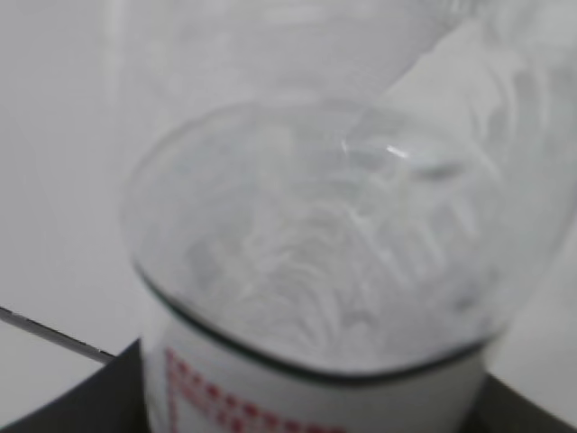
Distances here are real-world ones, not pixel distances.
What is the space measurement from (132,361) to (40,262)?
0.654 feet

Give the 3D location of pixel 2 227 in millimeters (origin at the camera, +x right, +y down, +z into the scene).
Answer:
(-162, 15, 254)

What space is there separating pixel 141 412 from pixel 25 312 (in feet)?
0.707

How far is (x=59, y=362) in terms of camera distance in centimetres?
25.3

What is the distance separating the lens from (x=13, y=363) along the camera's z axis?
25.4cm

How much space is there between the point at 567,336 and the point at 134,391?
185mm

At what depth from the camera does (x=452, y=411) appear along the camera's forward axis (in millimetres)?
75

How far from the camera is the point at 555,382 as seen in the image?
18.5 cm

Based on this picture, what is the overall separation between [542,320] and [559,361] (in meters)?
0.020

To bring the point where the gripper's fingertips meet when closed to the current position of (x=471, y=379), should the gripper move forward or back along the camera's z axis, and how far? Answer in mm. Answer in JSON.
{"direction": "back", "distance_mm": 36}

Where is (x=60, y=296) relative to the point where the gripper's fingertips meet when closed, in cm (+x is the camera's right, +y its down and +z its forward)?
(-13.0, 1.8, 13.1)

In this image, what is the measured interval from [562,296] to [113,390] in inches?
7.81

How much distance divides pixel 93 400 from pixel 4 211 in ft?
0.741

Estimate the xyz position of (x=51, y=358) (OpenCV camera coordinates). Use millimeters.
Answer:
(-134, 89, 253)

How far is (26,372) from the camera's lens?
0.835 ft

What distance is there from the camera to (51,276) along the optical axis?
252 mm

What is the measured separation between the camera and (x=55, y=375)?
0.829 feet

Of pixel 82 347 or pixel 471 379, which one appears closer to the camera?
pixel 471 379

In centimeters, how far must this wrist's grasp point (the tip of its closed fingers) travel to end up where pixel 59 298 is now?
18.6

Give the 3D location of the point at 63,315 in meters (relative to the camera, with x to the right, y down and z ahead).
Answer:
(-0.126, 0.063, 0.250)

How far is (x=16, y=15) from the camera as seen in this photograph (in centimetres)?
28.1

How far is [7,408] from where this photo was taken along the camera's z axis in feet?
0.835

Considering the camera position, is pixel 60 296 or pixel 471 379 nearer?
pixel 471 379
